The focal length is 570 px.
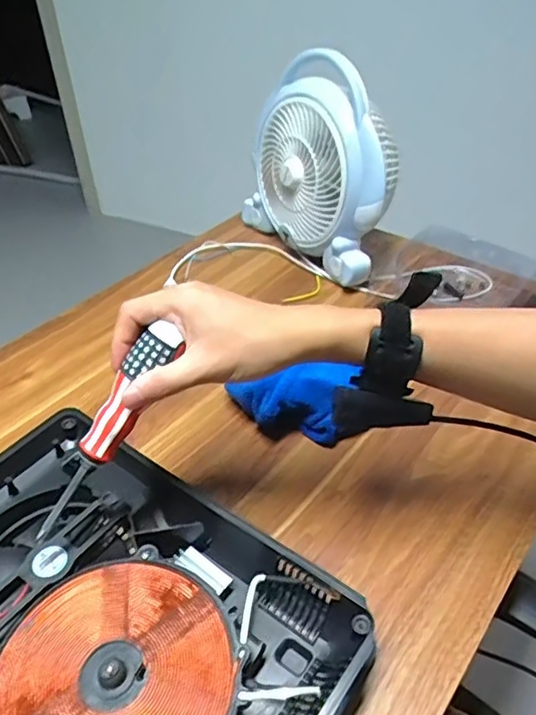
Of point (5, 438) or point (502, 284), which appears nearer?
point (5, 438)

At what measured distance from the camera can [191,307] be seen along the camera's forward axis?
394 mm

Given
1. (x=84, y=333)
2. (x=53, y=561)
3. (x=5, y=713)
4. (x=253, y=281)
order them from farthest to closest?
1. (x=253, y=281)
2. (x=84, y=333)
3. (x=53, y=561)
4. (x=5, y=713)

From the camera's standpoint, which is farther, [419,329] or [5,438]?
[5,438]

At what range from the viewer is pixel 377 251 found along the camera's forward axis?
2.903 feet

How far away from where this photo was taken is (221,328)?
0.39 m

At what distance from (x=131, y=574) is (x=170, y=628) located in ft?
0.16

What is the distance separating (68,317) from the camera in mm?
765

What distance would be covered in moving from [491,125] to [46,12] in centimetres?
247.3

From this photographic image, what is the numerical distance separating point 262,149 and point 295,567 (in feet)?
2.15

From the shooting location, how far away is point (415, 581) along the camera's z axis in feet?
1.52

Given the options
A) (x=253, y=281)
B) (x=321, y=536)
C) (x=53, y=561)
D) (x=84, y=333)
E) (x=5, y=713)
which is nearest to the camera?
(x=5, y=713)

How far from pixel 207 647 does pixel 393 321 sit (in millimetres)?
249

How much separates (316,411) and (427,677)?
9.55 inches

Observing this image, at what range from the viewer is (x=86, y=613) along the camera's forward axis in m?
0.39

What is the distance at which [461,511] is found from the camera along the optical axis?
0.51 meters

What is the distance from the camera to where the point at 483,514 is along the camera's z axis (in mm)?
508

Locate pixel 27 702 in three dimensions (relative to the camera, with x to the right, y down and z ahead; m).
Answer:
(-0.148, 0.212, 0.353)

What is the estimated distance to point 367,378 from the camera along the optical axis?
413 mm

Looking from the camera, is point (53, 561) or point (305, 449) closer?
point (53, 561)

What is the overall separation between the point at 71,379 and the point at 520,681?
1.979 feet

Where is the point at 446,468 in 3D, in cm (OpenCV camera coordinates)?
(17.1, 10.6, 55.0)

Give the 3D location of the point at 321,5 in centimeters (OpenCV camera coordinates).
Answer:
(10.6, -70.0, 114.3)
